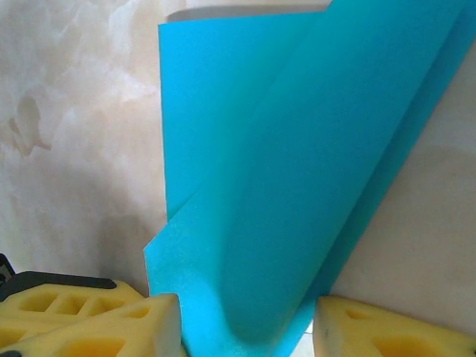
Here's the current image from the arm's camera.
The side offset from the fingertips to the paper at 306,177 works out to 1 centimeter to the right.
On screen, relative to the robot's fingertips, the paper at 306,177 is higher.
